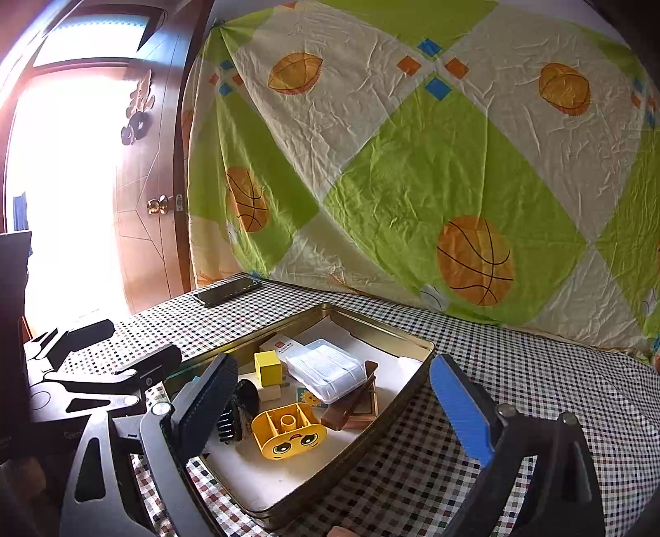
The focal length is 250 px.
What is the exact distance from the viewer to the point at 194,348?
0.352 meters

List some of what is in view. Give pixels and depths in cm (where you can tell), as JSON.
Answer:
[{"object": "gold tin tray", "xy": [420, 374], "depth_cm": 27.0}, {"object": "black comb", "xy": [231, 417], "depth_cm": 19.7}, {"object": "clear plastic box", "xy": [326, 370]}, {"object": "black phone", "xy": [227, 291], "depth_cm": 54.5}, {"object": "yellow face brick", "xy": [291, 430], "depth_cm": 19.0}, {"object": "yellow cube", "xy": [268, 367], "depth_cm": 25.4}]

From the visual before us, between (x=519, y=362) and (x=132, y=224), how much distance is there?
53.31 inches

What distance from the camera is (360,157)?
425mm

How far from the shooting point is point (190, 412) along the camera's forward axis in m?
0.070

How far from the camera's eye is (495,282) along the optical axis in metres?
0.388

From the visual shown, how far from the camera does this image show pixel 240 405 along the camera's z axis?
0.719 ft

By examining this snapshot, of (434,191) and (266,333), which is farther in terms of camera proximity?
(434,191)

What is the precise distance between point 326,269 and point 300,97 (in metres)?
0.388

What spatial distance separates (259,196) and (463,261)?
46.2 centimetres

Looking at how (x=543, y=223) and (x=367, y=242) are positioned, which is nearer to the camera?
(x=543, y=223)

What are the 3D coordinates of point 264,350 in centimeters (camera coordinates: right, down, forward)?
(-9.0, 8.6, 31.8)

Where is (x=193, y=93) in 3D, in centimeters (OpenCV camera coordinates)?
(-41.6, -56.8, 50.7)

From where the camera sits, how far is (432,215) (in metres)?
0.406

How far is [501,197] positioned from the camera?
340mm

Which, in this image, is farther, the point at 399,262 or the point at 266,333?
the point at 399,262

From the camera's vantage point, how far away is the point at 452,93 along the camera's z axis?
0.312m

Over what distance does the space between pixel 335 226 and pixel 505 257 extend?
0.340 metres
